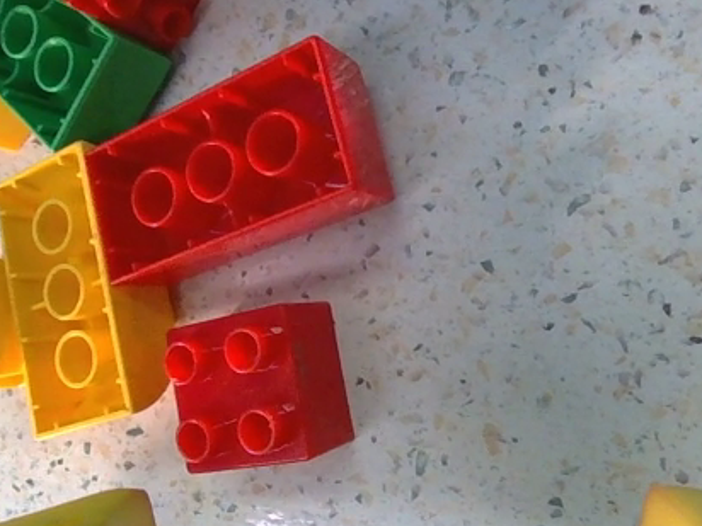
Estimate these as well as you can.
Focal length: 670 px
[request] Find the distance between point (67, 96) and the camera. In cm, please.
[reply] approx. 16.5 centimetres
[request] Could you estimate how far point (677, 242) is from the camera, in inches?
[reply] approx. 4.6 inches
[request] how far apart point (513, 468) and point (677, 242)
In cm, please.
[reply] approx. 5.4 centimetres
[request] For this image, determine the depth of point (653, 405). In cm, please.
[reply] approx. 11.9 centimetres
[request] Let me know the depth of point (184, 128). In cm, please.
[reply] approx. 14.7 centimetres
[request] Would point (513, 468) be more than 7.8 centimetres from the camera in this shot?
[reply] yep
